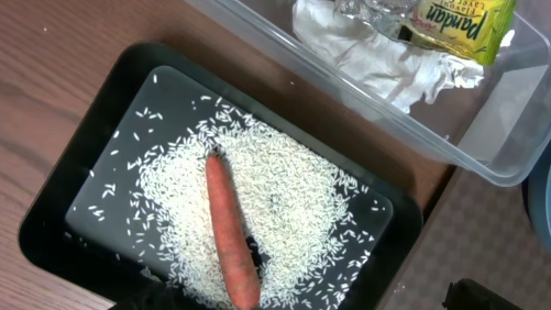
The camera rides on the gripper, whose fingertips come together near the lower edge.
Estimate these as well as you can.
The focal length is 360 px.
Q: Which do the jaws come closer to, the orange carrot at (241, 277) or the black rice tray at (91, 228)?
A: orange carrot
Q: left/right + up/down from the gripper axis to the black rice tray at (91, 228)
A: 0.180 m to the left, then 0.099 m down
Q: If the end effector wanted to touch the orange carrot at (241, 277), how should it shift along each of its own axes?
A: 0.054 m to the left, then 0.133 m down, then 0.154 m forward
